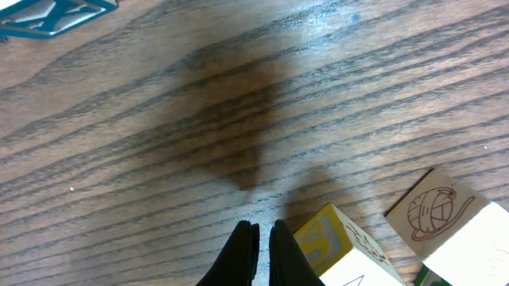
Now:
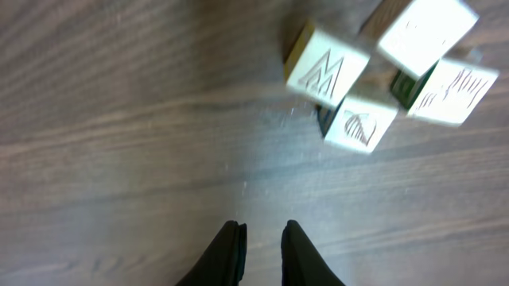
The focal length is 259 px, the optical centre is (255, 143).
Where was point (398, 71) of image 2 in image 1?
[424, 267]
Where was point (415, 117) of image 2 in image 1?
out of view
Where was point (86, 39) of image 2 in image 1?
[20, 207]
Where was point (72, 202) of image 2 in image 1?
out of view
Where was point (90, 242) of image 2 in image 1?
out of view
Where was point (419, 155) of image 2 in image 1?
out of view
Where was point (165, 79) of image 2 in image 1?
[125, 259]
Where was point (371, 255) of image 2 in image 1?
out of view
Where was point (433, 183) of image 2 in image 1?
out of view
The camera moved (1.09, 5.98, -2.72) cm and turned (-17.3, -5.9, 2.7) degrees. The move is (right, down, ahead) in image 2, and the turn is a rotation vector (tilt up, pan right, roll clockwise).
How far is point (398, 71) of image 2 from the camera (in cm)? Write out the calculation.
Match in image 1: (424, 267)
Lens distortion: small
Corrected for the turn = (424, 267) rotated by (17.3, 5.9, -2.7) degrees = (451, 178)
Disparity in y = 178 - 71 = 107 px
Pixels from centre = 178 - 143 = 35 px
Depth = (focal length * move down - pixels from centre * move ahead) / disparity = (259 * 5.98 - 35 * (-2.72)) / 107 = (1548.82 - (-95.2)) / 107 = 1644.02 / 107 = 15.4 cm
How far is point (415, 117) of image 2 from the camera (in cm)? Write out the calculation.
Match in image 1: out of view, so can't triangulate
Depth by eye ~ 16.9 cm
